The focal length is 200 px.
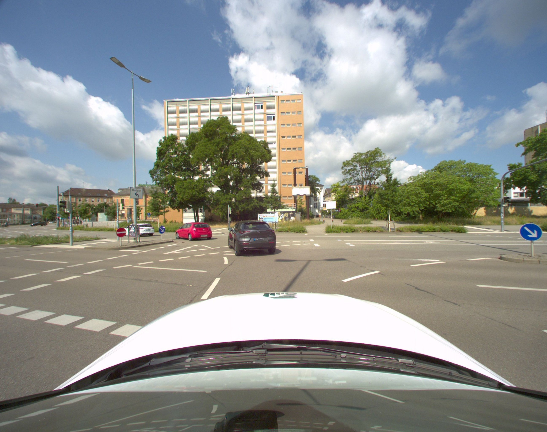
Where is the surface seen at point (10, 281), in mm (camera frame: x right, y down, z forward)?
(-7270, 1792, 5571)

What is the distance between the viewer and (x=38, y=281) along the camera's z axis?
5.49 metres

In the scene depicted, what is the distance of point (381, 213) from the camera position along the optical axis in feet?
132

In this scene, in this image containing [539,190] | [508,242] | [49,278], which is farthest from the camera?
[539,190]

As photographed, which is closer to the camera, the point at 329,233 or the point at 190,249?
the point at 190,249

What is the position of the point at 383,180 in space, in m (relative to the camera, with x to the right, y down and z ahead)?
(10.69, -3.35, 20.57)

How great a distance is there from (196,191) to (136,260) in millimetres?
25431

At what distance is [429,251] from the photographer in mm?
8891

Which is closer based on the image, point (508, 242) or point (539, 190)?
point (508, 242)

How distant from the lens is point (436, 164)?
26.3 meters

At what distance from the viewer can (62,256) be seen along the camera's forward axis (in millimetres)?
10076

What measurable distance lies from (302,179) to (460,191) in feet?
137

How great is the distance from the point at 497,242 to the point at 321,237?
10569 mm

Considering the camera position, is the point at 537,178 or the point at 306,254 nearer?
the point at 306,254

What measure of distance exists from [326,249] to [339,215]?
1932 inches

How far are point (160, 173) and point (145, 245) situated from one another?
24.7 metres

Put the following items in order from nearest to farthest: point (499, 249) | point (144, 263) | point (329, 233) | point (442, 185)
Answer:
point (144, 263), point (499, 249), point (329, 233), point (442, 185)

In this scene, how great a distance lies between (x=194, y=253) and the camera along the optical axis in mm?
10050

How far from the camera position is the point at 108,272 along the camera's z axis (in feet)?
20.7

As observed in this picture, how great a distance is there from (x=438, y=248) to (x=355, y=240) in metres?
5.11

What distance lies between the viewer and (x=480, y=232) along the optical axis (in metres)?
18.1

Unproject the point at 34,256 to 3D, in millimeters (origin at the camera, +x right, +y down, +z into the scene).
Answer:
(-11906, 2038, 10043)

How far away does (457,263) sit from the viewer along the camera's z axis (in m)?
6.53
